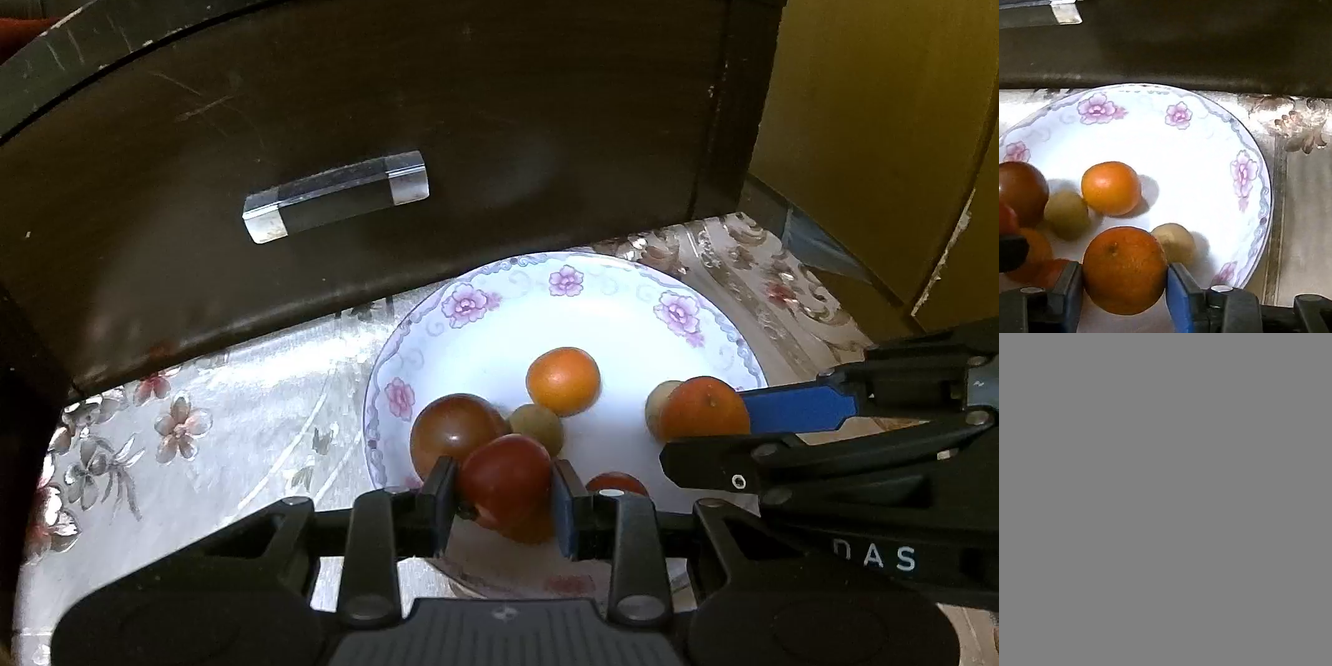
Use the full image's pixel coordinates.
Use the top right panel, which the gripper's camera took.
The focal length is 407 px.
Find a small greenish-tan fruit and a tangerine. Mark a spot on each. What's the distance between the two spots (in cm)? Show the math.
Small greenish-tan fruit: pixel (1068, 215), depth: about 22.3 cm
Tangerine: pixel (1112, 187), depth: about 21.9 cm
Offset across the image: about 2.9 cm
Depth offset = 22.3 - 21.9 = 0.4 cm
Total distance = sqrt(offset across the image^2 + depth offset^2) = sqrt(2.9^2 + 0.4^2) = 2.9 cm
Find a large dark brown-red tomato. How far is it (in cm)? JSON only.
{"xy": [1015, 191], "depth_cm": 21.8}
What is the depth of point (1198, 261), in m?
0.200
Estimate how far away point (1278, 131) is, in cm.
25.1
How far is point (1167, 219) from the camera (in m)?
0.225
